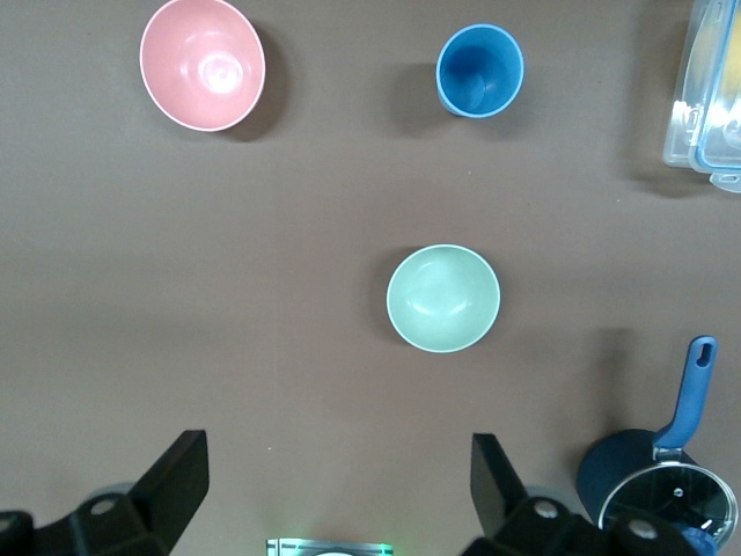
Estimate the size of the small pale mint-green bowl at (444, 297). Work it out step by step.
Actual span ≈ 13.8 cm
Opposite edges: (387, 298), (500, 298)
Span in pixels = 500 - 387 = 113 px
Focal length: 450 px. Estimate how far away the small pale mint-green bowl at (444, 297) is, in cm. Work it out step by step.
Distance = focal length · actual span / span in pixels = 450 · 13.8 / 113 = 55.0 cm
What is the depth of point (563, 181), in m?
0.549
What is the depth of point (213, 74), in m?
0.522
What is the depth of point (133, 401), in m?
0.640
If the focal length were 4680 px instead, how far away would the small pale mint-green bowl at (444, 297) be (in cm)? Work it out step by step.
Distance = focal length · actual span / span in pixels = 4680 · 13.8 / 113 = 571.5 cm
